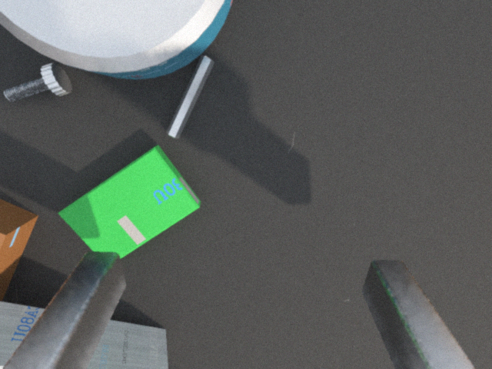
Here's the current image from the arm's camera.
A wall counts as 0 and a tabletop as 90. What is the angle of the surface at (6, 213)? 0°
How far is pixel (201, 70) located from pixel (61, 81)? 6 cm
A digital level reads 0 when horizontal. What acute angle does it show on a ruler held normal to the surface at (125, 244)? 90°
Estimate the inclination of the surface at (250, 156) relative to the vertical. 90°
